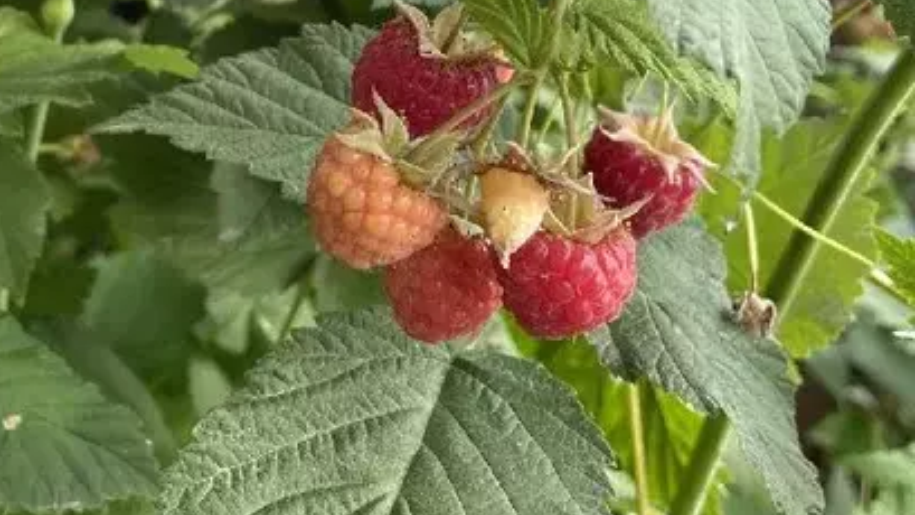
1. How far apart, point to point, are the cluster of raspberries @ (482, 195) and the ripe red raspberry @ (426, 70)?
Close to 21 mm.
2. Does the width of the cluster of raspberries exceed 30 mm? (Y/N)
Y
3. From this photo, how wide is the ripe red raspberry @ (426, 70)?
Probably around 22 mm.
